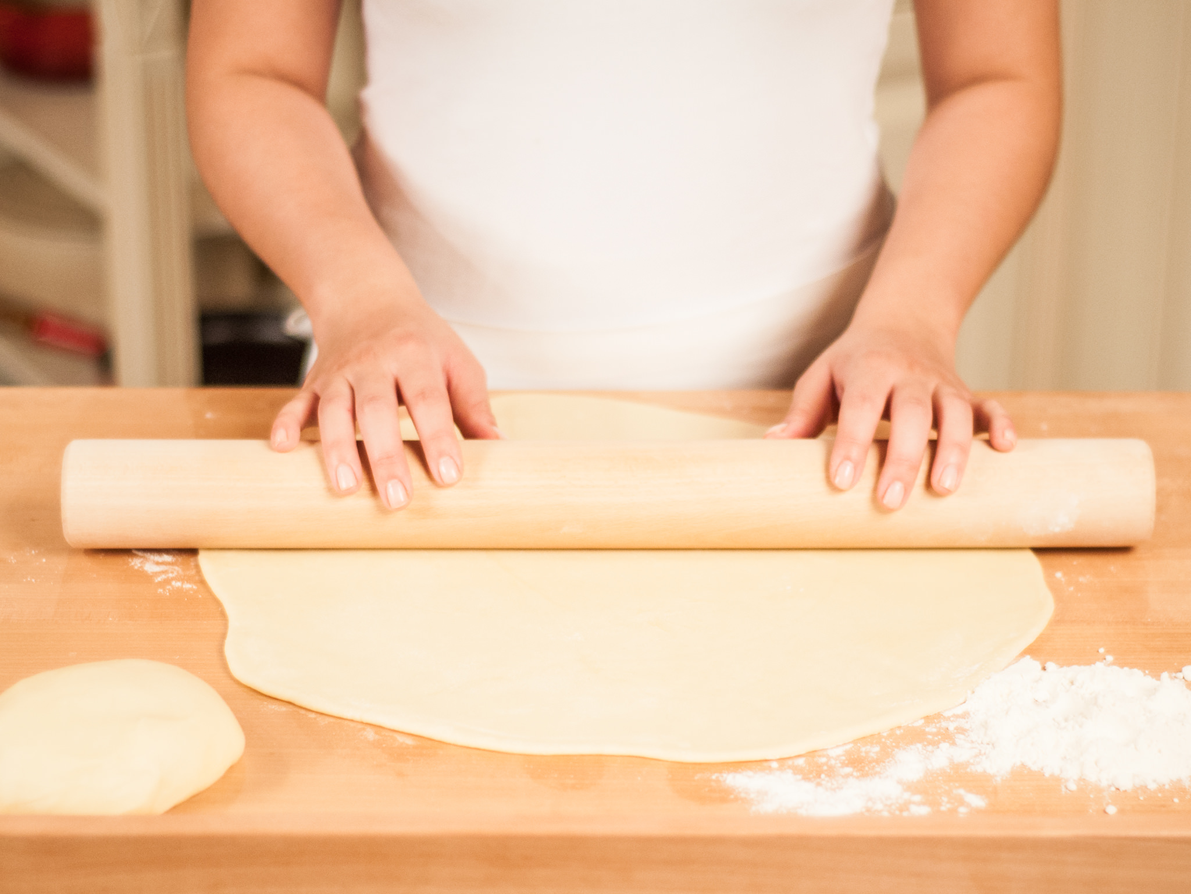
What's the camera depth reading for the rolled out dough at (628,634)? Round it.

The rolled out dough at (628,634) sits about 24 in away.

What is the true length of the rolling pin at (604,499), not its size in pixels? Round it.

Looks like 20 in.

How long do you think the rolled out dough at (628,634) is? Round it.

It comes to about 13 in.

